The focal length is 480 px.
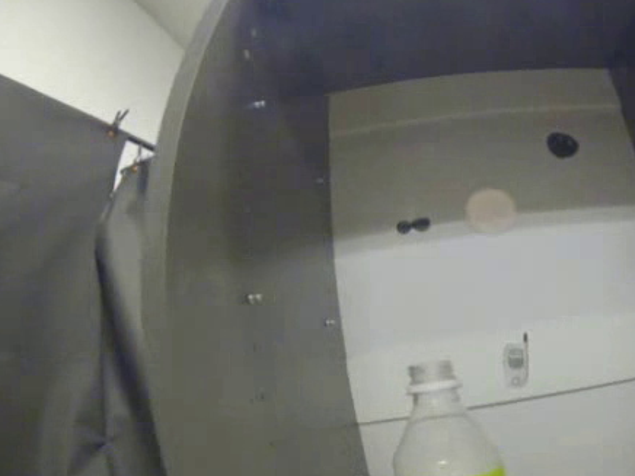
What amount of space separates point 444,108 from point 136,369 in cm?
86.7

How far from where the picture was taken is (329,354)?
0.447 meters

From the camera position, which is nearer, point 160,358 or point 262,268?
point 160,358

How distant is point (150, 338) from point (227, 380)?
0.207 ft

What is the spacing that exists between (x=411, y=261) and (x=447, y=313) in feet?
0.264

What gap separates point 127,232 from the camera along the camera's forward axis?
1.173 meters

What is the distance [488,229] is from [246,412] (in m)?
0.372

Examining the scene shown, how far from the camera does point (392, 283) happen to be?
0.519 m

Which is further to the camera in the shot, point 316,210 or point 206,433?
point 316,210

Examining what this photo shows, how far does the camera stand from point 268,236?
1.196 ft

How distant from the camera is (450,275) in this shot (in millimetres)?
503

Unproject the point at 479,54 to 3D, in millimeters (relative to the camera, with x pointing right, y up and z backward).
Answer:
(181, 284, -552)

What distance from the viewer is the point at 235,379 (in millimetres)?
257

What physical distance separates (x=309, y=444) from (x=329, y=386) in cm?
9.7

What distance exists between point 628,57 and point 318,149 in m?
0.408

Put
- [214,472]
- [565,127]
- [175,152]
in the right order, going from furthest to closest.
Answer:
[565,127], [175,152], [214,472]

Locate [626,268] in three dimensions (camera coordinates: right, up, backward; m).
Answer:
(0.348, -0.027, -0.447)

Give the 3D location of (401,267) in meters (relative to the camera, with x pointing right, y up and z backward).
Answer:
(0.095, -0.038, -0.523)

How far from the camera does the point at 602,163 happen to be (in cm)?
50.4

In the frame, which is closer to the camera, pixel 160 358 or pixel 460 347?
pixel 160 358

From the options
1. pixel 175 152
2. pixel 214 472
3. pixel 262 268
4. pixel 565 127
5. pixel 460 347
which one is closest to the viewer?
pixel 214 472

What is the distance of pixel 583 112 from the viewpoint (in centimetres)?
53.8

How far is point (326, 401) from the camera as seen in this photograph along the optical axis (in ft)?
1.316
